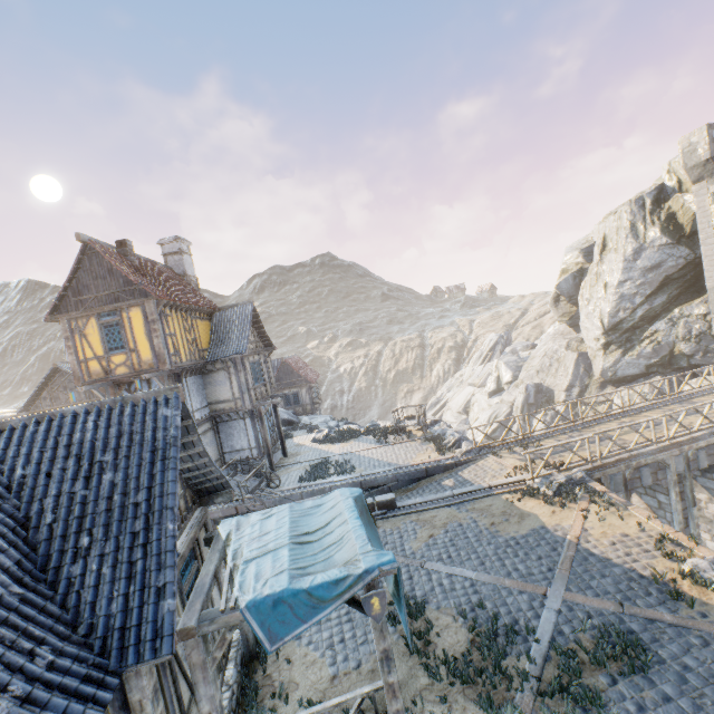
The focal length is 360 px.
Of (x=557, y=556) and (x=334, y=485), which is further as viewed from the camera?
(x=334, y=485)

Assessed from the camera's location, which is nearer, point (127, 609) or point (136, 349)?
point (127, 609)

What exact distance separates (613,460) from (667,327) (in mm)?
18757

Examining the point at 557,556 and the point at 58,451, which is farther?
the point at 557,556

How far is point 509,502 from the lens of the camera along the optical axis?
12508 millimetres

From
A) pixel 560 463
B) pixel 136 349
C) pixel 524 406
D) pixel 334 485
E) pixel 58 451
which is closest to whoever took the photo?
pixel 58 451

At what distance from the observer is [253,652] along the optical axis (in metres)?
8.09

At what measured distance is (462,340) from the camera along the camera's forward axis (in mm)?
69938

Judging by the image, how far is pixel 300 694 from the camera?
705 cm

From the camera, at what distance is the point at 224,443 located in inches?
807

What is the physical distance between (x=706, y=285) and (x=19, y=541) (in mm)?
32663

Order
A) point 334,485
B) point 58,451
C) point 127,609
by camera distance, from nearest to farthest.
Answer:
1. point 127,609
2. point 58,451
3. point 334,485

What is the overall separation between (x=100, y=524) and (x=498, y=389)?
4349cm

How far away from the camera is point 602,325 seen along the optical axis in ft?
97.0

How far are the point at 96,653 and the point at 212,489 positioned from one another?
15.3 ft

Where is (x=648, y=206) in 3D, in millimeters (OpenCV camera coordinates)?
(21898, -11263, 26797)

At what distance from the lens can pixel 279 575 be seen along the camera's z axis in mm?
5824

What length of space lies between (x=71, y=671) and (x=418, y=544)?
29.9 feet

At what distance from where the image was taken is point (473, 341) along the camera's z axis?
66.7m

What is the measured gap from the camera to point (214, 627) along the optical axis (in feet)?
17.4

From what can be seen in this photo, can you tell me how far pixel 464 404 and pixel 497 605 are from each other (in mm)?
41068

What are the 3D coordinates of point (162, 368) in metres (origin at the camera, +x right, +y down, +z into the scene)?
(-8.37, 0.50, 15.34)

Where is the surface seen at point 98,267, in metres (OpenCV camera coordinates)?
(-10.99, -3.82, 15.20)
